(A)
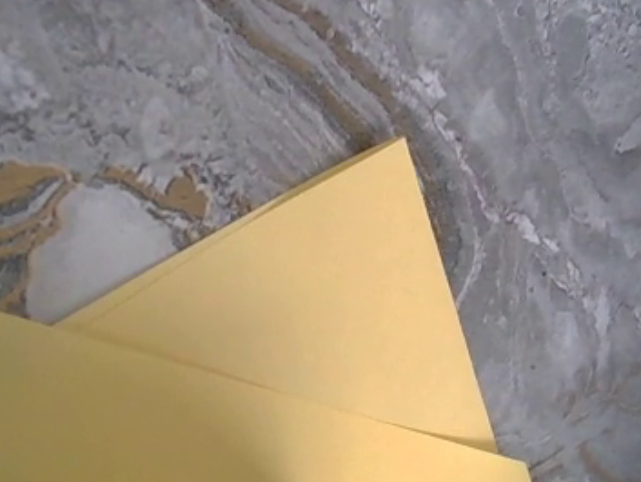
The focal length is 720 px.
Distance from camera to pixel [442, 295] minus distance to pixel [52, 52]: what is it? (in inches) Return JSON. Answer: {"value_in": 1.5}
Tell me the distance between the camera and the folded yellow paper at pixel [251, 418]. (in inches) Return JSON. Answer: {"value_in": 3.4}
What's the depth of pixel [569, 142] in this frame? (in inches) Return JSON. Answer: {"value_in": 5.3}
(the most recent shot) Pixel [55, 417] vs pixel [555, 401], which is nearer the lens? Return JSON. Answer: {"value": "pixel [55, 417]"}
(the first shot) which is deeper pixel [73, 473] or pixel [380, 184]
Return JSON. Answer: {"value": "pixel [380, 184]"}
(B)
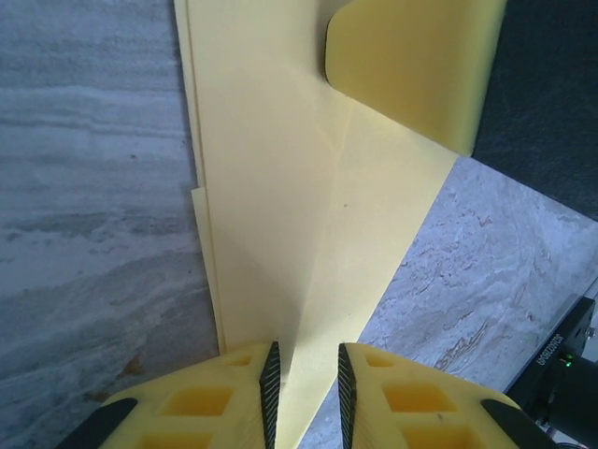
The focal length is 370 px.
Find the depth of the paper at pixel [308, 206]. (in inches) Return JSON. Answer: {"value_in": 3.7}
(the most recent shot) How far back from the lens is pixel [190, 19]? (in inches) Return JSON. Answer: {"value_in": 2.6}
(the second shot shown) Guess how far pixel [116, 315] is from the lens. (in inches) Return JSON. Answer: {"value_in": 2.8}
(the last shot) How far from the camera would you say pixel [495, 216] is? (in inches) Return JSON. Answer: {"value_in": 6.8}
